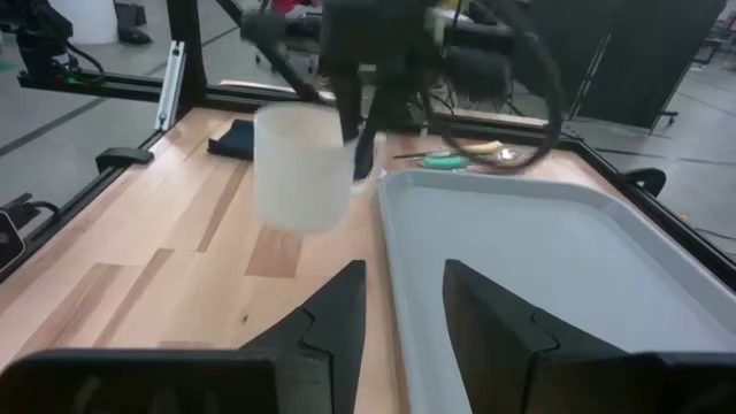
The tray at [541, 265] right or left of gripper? right
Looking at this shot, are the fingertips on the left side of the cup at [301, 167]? No.
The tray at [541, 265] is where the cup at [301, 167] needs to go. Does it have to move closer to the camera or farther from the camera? farther
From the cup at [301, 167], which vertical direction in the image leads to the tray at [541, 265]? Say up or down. down
